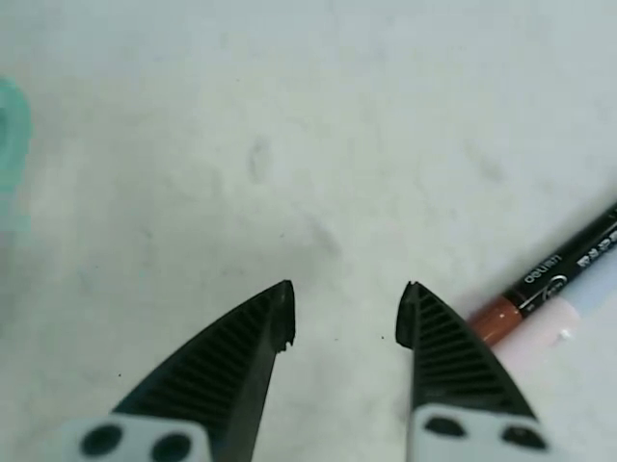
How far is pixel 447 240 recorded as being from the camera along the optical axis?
173 mm

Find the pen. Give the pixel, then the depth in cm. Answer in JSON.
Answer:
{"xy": [564, 269], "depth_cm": 15.9}

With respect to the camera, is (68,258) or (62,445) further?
(68,258)

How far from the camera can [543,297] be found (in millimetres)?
158

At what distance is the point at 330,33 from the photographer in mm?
186

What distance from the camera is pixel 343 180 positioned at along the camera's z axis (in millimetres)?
180

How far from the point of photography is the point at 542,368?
0.539ft

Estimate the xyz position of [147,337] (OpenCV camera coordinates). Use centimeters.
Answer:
(-6.5, 4.7, 18.4)

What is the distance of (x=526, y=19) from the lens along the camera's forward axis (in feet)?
0.578

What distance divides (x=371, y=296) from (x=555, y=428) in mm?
82

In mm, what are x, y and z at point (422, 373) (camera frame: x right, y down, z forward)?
(25, 31, 91)

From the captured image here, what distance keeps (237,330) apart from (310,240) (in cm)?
7.6

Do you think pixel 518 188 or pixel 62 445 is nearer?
pixel 62 445

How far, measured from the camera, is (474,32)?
7.03 inches

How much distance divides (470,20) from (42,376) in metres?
0.234

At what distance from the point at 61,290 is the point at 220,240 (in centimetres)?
7.3

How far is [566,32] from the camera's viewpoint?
174mm
